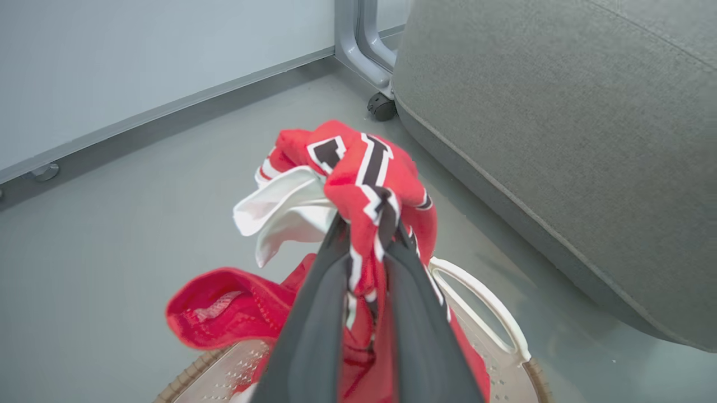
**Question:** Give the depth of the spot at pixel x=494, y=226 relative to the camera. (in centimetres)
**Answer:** 47.3 centimetres

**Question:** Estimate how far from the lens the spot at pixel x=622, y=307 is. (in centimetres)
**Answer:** 32.2 centimetres

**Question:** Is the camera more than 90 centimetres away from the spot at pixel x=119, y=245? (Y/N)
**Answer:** N

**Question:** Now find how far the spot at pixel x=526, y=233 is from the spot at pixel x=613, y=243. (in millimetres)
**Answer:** 116 millimetres

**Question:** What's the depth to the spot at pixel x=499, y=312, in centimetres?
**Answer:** 23.2 centimetres

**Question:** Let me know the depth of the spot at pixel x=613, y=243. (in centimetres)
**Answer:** 28.7 centimetres

